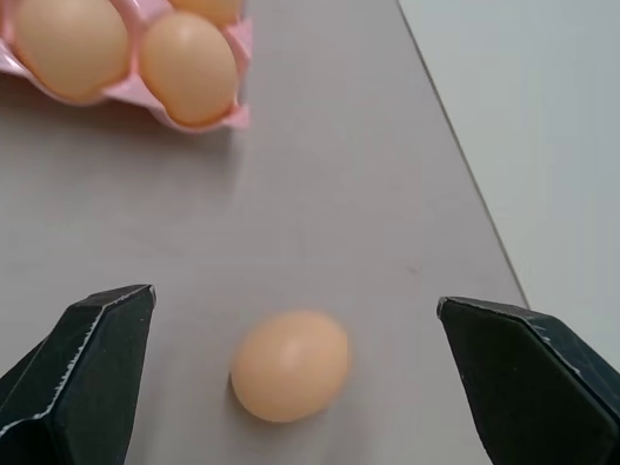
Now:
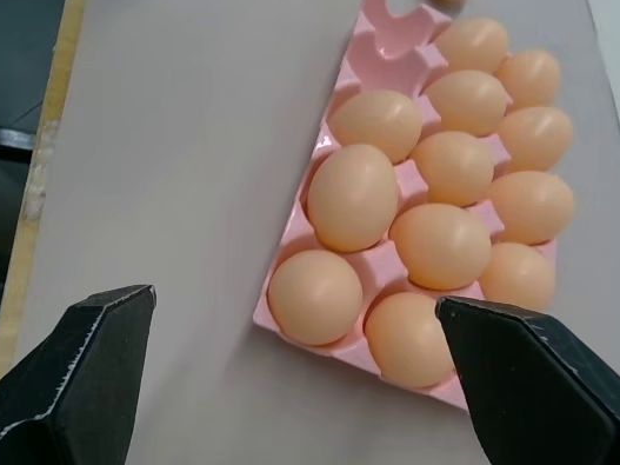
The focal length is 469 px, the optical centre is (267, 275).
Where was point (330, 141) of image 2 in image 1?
out of view
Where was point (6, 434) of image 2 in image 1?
on the gripper
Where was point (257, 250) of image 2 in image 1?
out of view
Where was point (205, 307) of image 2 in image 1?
out of view
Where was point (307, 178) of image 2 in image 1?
out of view
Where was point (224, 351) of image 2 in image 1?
out of view
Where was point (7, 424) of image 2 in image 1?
on the gripper
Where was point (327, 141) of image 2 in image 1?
out of view
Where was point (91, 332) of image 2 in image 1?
on the gripper
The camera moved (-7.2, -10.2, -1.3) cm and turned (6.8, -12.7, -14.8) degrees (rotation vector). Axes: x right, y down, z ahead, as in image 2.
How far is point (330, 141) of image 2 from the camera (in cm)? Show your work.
In image 1: out of view, so can't triangulate
Estimated depth ≈ 21.5 cm
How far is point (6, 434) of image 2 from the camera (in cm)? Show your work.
In image 1: it moves with the camera, so can't triangulate
Estimated depth ≈ 5.4 cm
